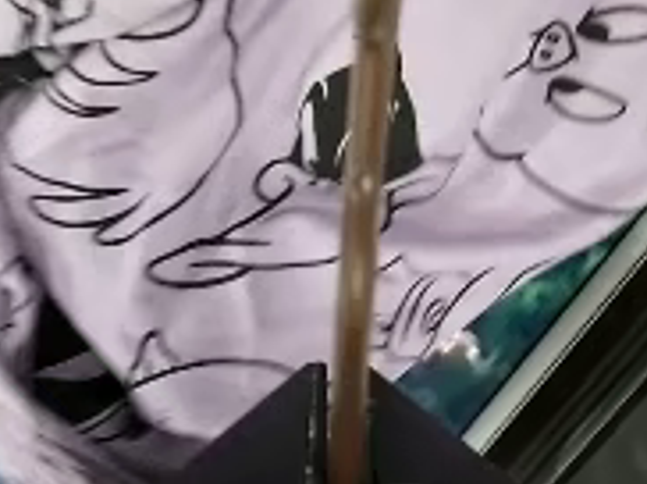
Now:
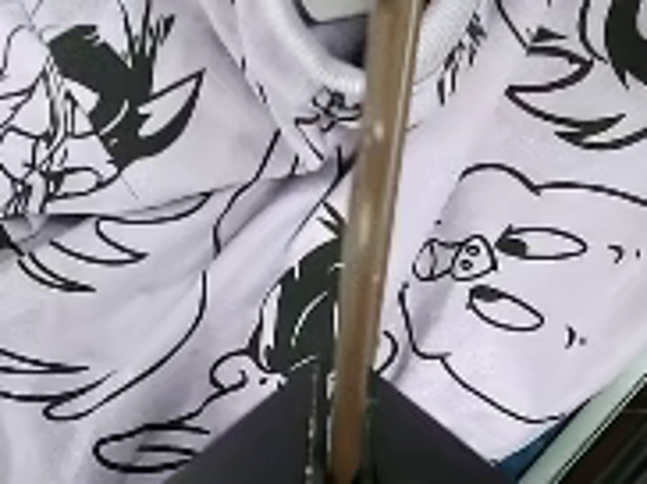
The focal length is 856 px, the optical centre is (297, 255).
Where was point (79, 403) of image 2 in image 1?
[126, 226]
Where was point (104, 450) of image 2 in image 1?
[158, 269]
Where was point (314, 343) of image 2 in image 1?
hidden
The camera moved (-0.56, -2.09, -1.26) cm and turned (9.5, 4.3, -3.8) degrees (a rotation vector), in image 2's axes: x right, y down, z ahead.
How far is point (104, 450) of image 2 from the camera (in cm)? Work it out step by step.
Match in image 1: (158, 269)
Lens distortion: small
Corrected for the turn = (158, 269) rotated by (-9.5, -4.3, 3.8) degrees = (83, 402)
Shift in y = 402 − 450 = -48 px
Pixels from centre = 402 − 255 = 147 px
Depth = (focal length × move down − pixels from centre × move ahead) / shift = (856 × (-2.09) − 147 × (-1.26)) / (-48) = (-1789.04 − (-185.22)) / (-48) = -1603.82 / (-48) = 33.4 cm
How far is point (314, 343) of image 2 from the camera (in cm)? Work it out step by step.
Match in image 1: hidden, so can't triangulate
Depth ≈ 33.5 cm
